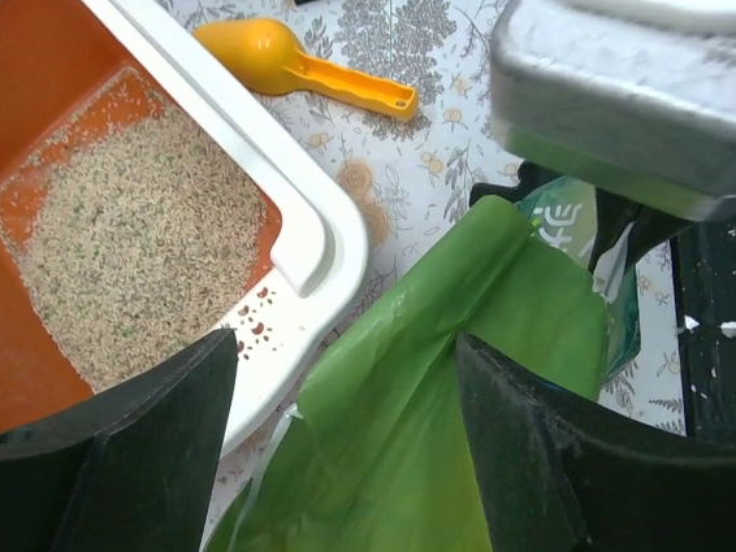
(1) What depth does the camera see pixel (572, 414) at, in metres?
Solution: About 0.087 metres.
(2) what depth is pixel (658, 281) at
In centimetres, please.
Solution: 38.5 centimetres from the camera.
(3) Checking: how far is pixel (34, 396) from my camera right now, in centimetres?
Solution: Looks like 34.8 centimetres.
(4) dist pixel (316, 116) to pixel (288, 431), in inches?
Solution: They're about 14.3 inches apart.
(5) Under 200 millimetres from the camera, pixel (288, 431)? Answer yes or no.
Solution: yes
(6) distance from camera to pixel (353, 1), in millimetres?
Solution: It's about 468 millimetres away.
